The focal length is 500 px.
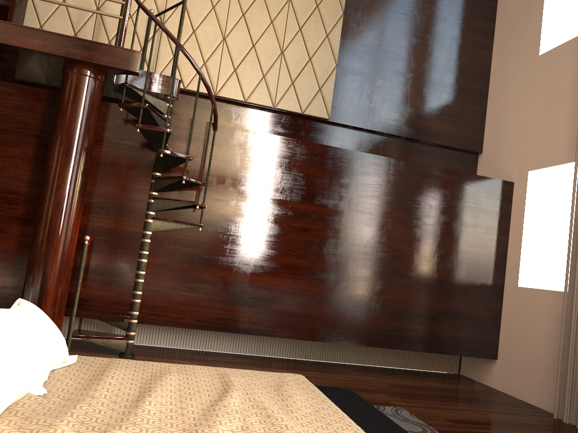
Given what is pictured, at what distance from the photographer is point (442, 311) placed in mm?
4806

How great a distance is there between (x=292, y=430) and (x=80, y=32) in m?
4.37

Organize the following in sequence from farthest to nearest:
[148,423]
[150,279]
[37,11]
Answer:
[37,11], [150,279], [148,423]

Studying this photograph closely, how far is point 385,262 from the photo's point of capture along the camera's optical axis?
469cm

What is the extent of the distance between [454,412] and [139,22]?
4422 mm

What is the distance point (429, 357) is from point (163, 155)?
3509 mm

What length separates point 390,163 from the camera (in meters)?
4.77

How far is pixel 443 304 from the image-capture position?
15.8 ft

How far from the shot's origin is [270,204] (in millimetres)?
4461

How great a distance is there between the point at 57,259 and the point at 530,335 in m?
4.06

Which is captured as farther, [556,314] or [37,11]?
[37,11]

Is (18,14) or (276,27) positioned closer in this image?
(18,14)

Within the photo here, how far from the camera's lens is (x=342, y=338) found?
4.55m

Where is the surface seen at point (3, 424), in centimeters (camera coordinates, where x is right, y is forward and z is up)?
(-78, 137, -57)

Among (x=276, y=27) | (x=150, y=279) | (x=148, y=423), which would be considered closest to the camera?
(x=148, y=423)

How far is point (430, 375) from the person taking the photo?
16.8ft

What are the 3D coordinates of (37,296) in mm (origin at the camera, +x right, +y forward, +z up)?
(-1812, 3608, -576)

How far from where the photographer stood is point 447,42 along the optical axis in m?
5.68

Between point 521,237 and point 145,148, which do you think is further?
point 521,237

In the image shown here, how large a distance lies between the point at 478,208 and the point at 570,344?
60.0 inches

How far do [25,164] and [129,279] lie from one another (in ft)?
4.04

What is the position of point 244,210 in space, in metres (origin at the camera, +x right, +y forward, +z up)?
(-0.39, 4.40, 0.05)

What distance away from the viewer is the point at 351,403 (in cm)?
232
